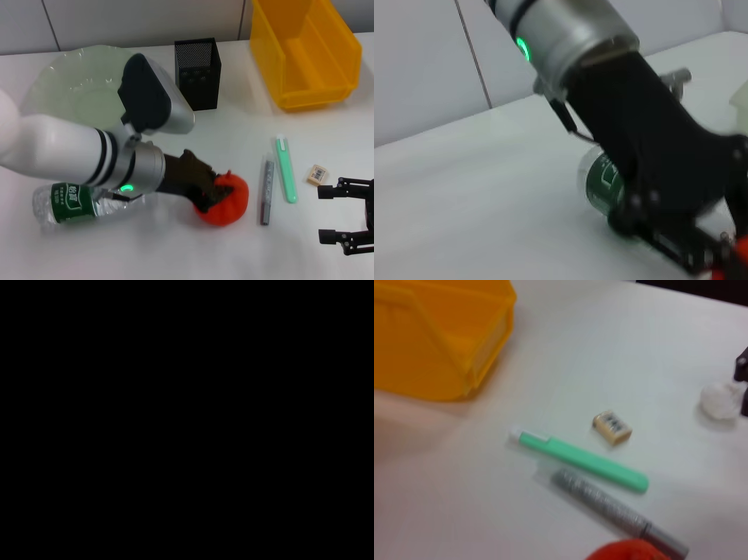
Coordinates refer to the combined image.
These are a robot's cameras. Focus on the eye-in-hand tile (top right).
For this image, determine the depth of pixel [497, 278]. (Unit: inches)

20.3 inches

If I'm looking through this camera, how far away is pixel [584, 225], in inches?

21.9 inches

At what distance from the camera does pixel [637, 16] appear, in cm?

100.0 centimeters

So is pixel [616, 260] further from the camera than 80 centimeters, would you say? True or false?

false

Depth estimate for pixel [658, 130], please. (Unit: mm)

355 millimeters

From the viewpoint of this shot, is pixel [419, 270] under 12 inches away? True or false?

false

